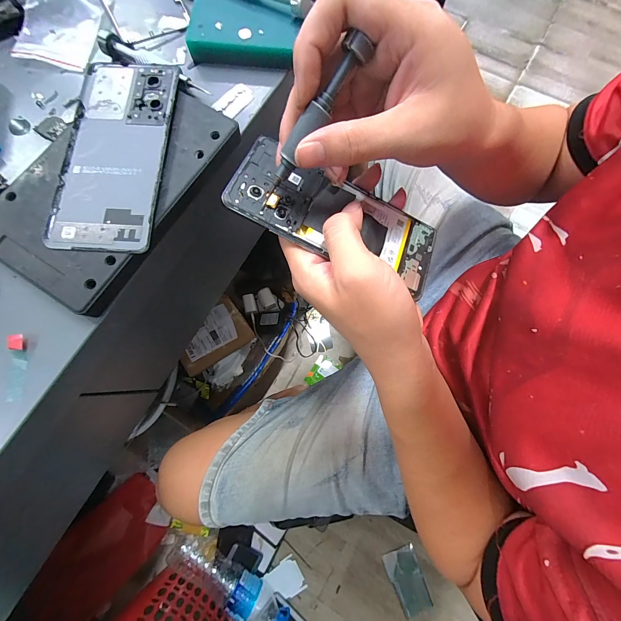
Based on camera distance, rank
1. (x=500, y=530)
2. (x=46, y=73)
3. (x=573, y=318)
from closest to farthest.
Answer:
1. (x=573, y=318)
2. (x=500, y=530)
3. (x=46, y=73)

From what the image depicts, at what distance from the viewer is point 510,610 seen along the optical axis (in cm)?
19.7

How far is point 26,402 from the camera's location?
19.1 cm

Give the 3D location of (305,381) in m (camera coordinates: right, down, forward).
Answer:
(-0.016, 0.217, 0.897)

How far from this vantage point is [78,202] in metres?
0.207

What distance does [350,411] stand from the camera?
0.403m

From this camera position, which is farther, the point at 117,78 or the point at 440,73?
the point at 117,78

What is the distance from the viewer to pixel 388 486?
0.369 m

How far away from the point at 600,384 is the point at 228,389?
652 millimetres

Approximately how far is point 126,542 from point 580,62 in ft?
7.185

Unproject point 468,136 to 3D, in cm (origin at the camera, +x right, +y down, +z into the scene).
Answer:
(10.1, -11.1, 18.8)

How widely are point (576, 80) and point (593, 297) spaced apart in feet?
5.103

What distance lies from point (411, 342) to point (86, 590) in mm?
889

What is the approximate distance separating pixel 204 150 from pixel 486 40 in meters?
1.618

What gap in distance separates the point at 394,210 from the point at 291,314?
0.507 m

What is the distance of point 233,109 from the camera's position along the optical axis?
0.807ft

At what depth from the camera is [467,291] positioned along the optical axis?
354 mm

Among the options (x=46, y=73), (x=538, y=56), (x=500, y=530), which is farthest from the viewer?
(x=538, y=56)

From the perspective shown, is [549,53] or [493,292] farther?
[549,53]

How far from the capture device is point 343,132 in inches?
6.59

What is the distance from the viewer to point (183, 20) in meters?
0.266

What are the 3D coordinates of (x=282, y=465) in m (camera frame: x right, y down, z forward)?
(-0.035, 0.193, 0.364)

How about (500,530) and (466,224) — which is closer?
(500,530)
